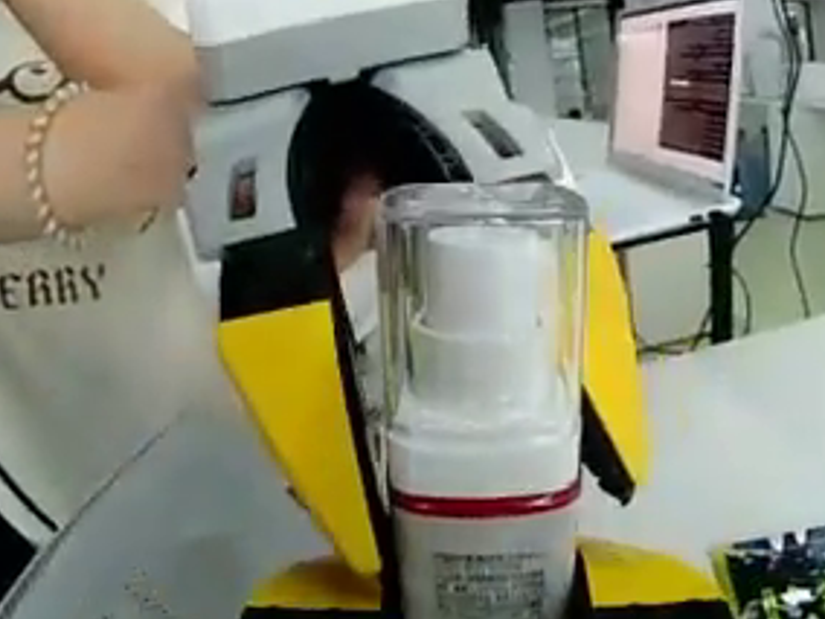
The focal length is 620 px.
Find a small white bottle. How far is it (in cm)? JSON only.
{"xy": [480, 260], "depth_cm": 7.6}
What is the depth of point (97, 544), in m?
0.212
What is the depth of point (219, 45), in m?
0.138
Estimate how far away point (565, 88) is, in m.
5.139
